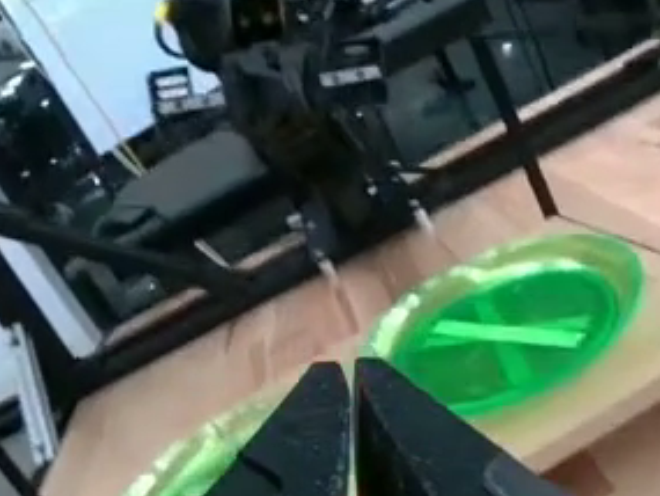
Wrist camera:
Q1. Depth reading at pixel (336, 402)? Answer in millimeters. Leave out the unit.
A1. 89

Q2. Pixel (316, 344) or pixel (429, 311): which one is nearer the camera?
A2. pixel (429, 311)

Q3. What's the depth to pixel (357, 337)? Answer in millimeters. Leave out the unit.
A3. 613

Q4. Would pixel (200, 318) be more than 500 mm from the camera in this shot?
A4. yes

